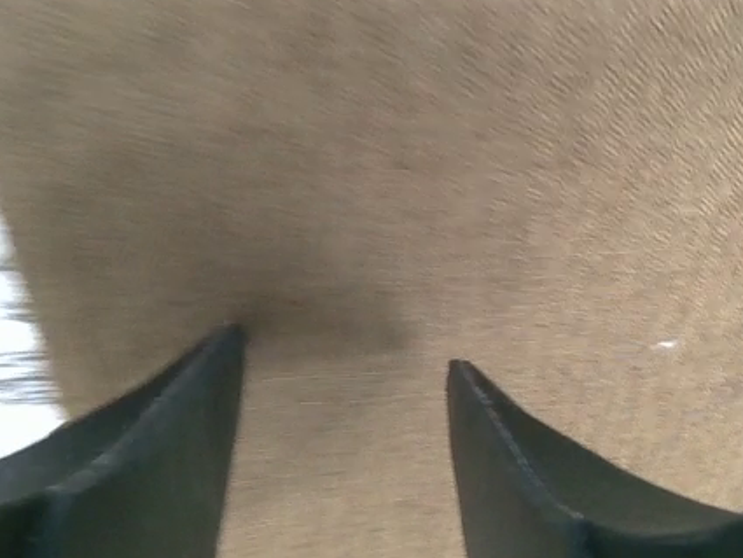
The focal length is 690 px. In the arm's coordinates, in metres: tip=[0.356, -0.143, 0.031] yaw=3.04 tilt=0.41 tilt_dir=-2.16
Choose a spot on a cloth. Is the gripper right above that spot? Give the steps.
Cloth: at (611, 177)
Going straight down, the gripper lands at: (329, 342)
Offset right in the image ≈ 0.065 m
Offset up in the image ≈ 0.036 m
Image right, in the arm's axes = (cos(yaw), sin(yaw)) = (cos(3.04), sin(3.04)) = (-0.995, 0.101)
Image up, in the arm's axes = (-sin(yaw), cos(yaw)) = (-0.101, -0.995)
Move = offset right × image right + offset up × image up = 0.065 × (-0.995, 0.101) + 0.036 × (-0.101, -0.995) = (-0.068, -0.029) m
Goal = tip + move = (0.356, -0.143) + (-0.068, -0.029) = (0.288, -0.172) m
Length of the move = √((-0.068)² + (-0.029)²) = 0.074 m
Lined up (within 0.02 m)? 0.074 ≥ 0.02, so no
